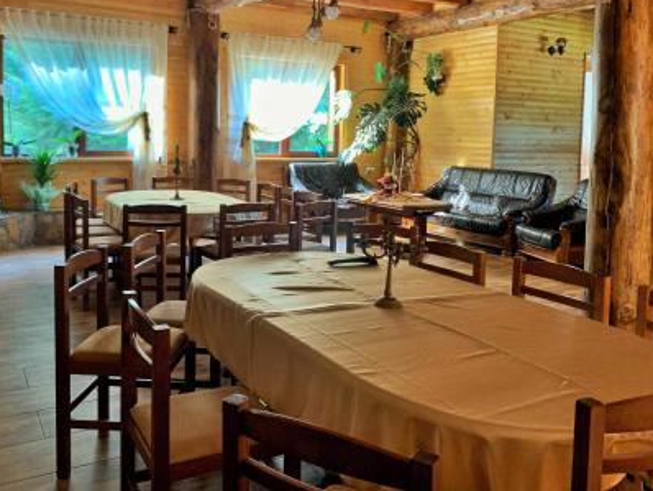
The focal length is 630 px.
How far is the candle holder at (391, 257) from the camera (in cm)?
216.8
